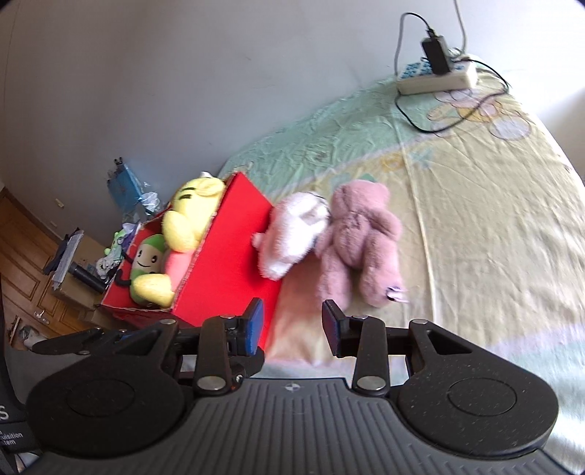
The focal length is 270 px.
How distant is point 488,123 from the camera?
0.286 metres

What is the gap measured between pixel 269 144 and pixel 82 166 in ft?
3.404

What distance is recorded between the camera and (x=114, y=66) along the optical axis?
0.595 m

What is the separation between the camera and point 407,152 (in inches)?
13.91

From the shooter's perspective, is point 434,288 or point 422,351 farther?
point 434,288

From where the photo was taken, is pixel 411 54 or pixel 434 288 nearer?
pixel 434 288

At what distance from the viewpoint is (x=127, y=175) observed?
92.8 centimetres

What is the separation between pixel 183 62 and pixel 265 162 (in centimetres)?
38.4

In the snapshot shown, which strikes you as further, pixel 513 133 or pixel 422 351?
pixel 513 133

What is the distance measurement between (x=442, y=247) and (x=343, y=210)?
0.113 metres

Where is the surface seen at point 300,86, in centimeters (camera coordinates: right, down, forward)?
(1.7, -37.9, 60.9)

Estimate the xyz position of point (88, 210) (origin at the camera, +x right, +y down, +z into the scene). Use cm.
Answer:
(-126.5, -16.4, 132.9)

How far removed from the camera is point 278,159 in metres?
0.593

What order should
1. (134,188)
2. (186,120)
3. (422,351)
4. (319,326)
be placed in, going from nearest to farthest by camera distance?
(422,351)
(319,326)
(186,120)
(134,188)

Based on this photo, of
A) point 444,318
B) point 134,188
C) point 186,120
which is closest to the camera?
point 444,318

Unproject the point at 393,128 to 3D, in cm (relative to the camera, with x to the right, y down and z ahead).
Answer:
(16.8, -18.1, 40.9)

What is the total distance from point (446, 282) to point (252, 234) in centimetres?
21.8

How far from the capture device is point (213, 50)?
1.816 feet

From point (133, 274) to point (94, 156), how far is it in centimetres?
91.4

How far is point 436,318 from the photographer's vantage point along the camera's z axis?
0.206 metres

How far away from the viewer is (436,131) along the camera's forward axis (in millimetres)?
342

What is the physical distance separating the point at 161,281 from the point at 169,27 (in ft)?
2.217

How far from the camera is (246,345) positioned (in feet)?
0.317
